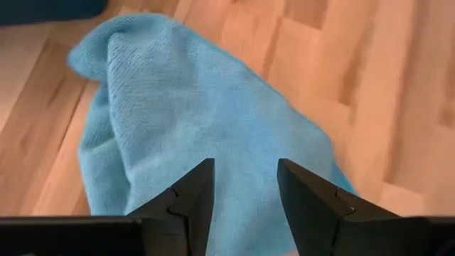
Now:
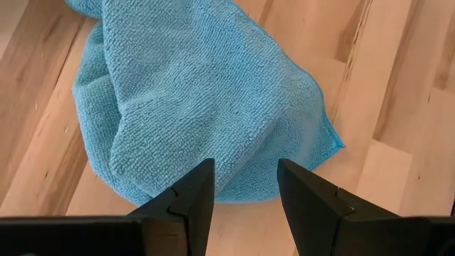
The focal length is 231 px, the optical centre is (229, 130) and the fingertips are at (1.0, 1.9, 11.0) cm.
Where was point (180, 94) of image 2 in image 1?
[190, 157]
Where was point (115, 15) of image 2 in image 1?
[121, 82]
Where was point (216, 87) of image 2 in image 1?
[225, 147]
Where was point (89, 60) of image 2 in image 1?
[95, 123]
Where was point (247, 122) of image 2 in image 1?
[259, 185]
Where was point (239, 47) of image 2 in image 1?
[245, 105]
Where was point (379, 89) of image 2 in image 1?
[385, 130]
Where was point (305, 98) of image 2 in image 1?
[315, 152]
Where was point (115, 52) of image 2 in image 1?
[122, 118]
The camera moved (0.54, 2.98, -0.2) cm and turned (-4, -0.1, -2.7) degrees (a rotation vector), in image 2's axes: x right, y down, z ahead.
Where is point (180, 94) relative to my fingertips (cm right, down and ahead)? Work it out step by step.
Match in image 1: (190, 157)
Lens distortion: small
With the camera's turn undone = (190, 157) rotated by (4, 0.1, 2.7) degrees = (190, 139)
Disparity in y = 139 - 94 = 45 px
Pixels from centre = 139 - 130 = 9 px
Depth = (focal length × move down - pixels from centre × move ahead) / disparity = (231 × 2.98 - 9 × (-0.2)) / 45 = (688.38 - (-1.8)) / 45 = 690.18 / 45 = 15.3 cm
Right of the camera = (x - centre x) × depth / focal length = (180 - 229) × 15.3 / 231 = -3.2 cm
Down from the camera = (y - centre y) × depth / focal length = (94 - 130) × 15.3 / 231 = -2.4 cm
From the fingertips = (right, down, depth) - fingertips = (-3.2, -2.4, 15.3) - (1.0, 1.9, 11.0) = (-4.2, -4.3, 4.3) cm
Between the fingers? no
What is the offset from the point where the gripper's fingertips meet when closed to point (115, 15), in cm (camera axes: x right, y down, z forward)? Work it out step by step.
Match in image 1: (121, 82)
Lens distortion: small
With the camera's turn undone = (121, 82) rotated by (4, 0.1, 2.7) degrees = (122, 60)
Disparity in y = 60 - 15 = 45 px
Pixels from centre = 60 - 130 = -70 px
Depth = (focal length × move down - pixels from centre × move ahead) / disparity = (231 × 2.98 - (-70) × (-0.2)) / 45 = (688.38 - 14) / 45 = 674.38 / 45 = 15.0 cm
Right of the camera = (x - centre x) × depth / focal length = (115 - 229) × 15.0 / 231 = -7.4 cm
Down from the camera = (y - centre y) × depth / focal length = (15 - 130) × 15.0 / 231 = -7.5 cm
From the fingertips = (right, down, depth) - fingertips = (-7.4, -7.5, 15.0) - (1.0, 1.9, 11.0) = (-8.4, -9.4, 4.0) cm
Between the fingers? no
